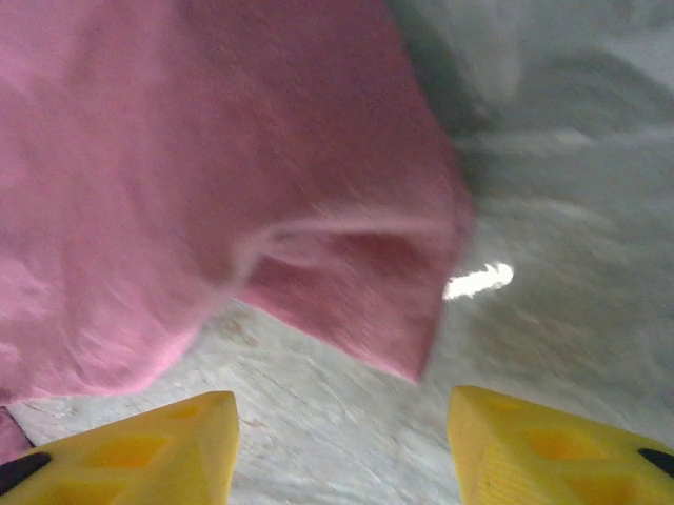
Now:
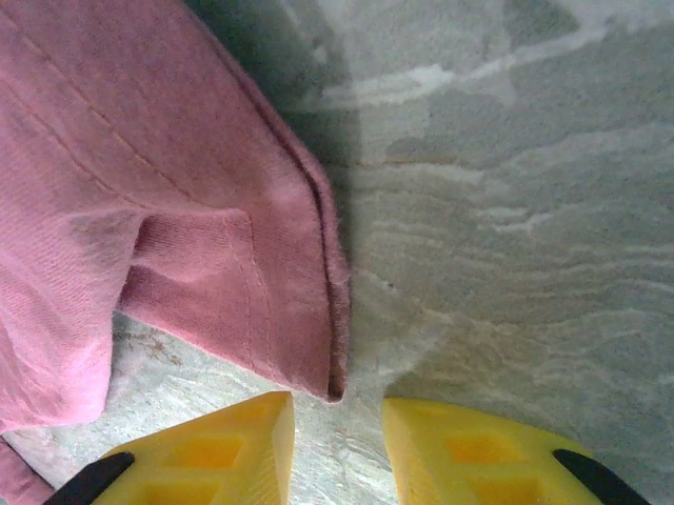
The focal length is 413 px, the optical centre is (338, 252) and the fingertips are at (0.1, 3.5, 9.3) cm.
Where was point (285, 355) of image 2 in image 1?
[382, 340]
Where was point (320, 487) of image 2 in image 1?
[368, 465]
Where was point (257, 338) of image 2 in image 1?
[359, 327]
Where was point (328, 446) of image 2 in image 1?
[388, 426]
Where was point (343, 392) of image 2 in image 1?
[425, 376]
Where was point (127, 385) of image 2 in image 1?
[186, 363]
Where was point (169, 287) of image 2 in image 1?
[278, 272]
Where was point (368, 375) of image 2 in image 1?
[447, 362]
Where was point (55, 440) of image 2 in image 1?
[74, 413]
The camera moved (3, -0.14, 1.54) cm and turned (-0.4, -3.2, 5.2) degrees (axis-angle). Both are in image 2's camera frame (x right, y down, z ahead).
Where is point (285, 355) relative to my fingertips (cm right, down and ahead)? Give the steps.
In image 1: (382, 340)
Lens distortion: small
Corrected for the turn = (382, 340) rotated by (0.4, 3.2, -5.2) degrees = (413, 332)
Parallax in x = 413 - 285 = 128 px
Pixels from centre = 413 - 338 = 75 px
Depth = (focal length × move right - pixels from centre × move ahead) / parallax = (413 × 3 - 75 × 1.54) / 128 = (1239 - 115.5) / 128 = 1123.5 / 128 = 8.8 cm
Right of the camera = (x - centre x) × depth / focal length = (285 - 338) × 8.8 / 413 = -1.1 cm
Down from the camera = (y - centre y) × depth / focal length = (355 - 252) × 8.8 / 413 = 2.2 cm
Offset = (right, down, depth) - fingertips = (-1.1, 2.2, 8.8) - (0.1, 3.5, 9.3) = (-1.2, -1.3, -0.5) cm
Would the fingertips close on that exact spot? maybe
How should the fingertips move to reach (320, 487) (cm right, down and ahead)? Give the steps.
In image 1: (368, 465)
Lens distortion: small
Corrected for the turn = (368, 465) rotated by (0.4, 3.2, -5.2) degrees = (410, 458)
Parallax in x = 410 - 320 = 90 px
Pixels from centre = 410 - 338 = 72 px
Depth = (focal length × move right - pixels from centre × move ahead) / parallax = (413 × 3 - 72 × 1.54) / 90 = (1239 - 110.88) / 90 = 1128.12 / 90 = 12.5 cm
Right of the camera = (x - centre x) × depth / focal length = (320 - 338) × 12.5 / 413 = -0.5 cm
Down from the camera = (y - centre y) × depth / focal length = (487 - 252) × 12.5 / 413 = 7.1 cm
Offset = (right, down, depth) - fingertips = (-0.5, 7.1, 12.5) - (0.1, 3.5, 9.3) = (-0.6, 3.6, 3.2) cm
Would the fingertips close on that exact spot? no
